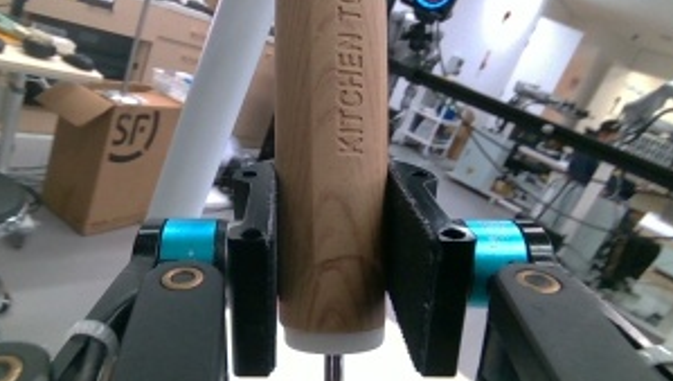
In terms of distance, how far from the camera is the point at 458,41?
16.495 feet

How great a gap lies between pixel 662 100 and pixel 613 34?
9.420ft

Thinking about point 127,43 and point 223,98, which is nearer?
point 223,98

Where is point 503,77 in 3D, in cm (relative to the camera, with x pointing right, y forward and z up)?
(168.0, 517.0, 115.2)

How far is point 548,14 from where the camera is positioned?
515.9 centimetres

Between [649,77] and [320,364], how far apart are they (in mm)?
5470

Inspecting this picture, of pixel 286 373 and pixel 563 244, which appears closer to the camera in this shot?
pixel 286 373

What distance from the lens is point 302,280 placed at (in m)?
0.087

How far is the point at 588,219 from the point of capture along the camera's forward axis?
3223 millimetres

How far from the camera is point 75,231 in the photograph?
176.2 cm

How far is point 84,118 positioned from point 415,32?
43.21 inches

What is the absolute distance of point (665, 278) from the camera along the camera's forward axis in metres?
3.396

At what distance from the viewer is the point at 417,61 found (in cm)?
131.5

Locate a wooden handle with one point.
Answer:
[329,116]

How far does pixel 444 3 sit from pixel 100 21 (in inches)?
69.35

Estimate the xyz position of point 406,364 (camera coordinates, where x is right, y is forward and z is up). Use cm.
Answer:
(9.4, 69.6, -24.1)

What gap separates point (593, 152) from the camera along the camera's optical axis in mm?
1075

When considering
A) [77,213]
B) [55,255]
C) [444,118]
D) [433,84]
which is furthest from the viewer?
[444,118]
